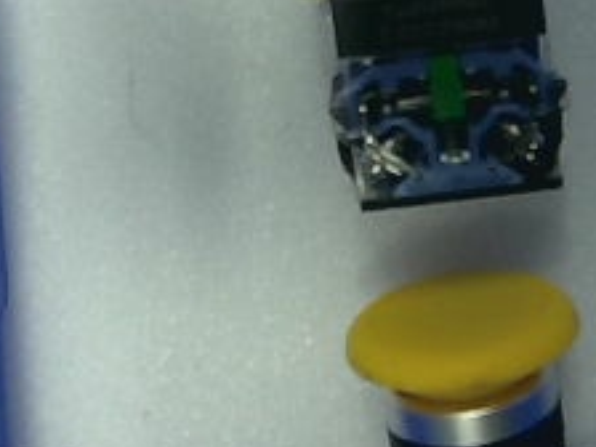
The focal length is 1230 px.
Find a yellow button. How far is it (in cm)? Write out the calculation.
Location: (450, 341)
Opposite edges: (349, 337), (576, 337)
Apparent size = 576 - 349 = 227 px
True size: about 3.7 cm
Depth = focal length * true size / apparent size = 1230 * 3.7 / 227 = 20.0 cm
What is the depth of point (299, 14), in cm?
21.9
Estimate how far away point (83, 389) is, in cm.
22.7
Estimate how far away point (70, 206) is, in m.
0.223
